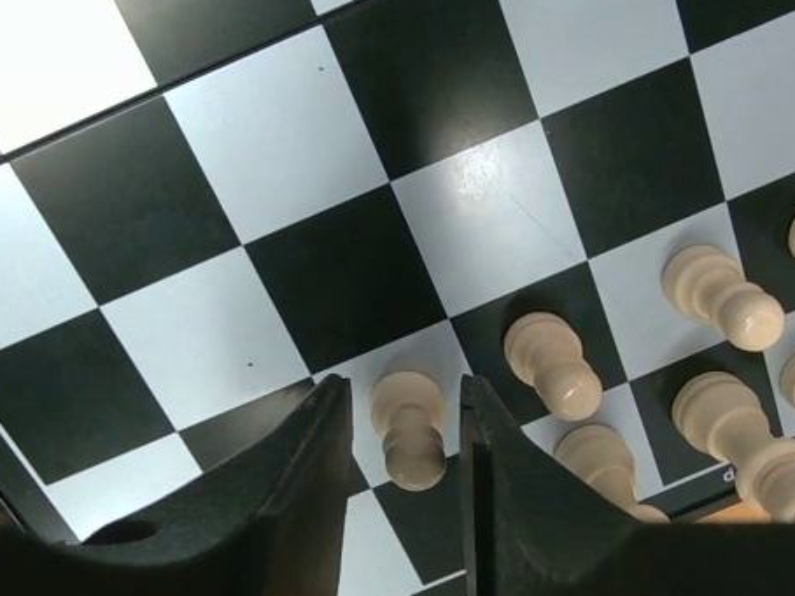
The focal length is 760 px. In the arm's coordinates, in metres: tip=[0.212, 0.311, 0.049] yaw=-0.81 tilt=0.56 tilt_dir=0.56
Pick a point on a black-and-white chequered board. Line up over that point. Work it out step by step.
Black-and-white chequered board: at (198, 137)
Going straight down, the gripper lands at: (402, 374)
Gap right in the picture ≈ -0.037 m
Gap up in the picture ≈ 0.049 m
Picture right, in the arm's axes = (cos(yaw), sin(yaw)) = (cos(-0.81), sin(-0.81)) = (0.689, -0.724)
Picture up, in the arm's axes = (-sin(yaw), cos(yaw)) = (0.724, 0.689)
Move = gap right * picture right + gap up * picture up = -0.037 * (0.689, -0.724) + 0.049 * (0.724, 0.689) = (0.010, 0.061) m
Target = tip + move = (0.212, 0.311) + (0.010, 0.061) = (0.222, 0.372) m
Length of the move = sqrt(0.010^2 + 0.061^2) = 0.062 m
Lined up already (within 0.02 m)? 0.062 >= 0.02, so no
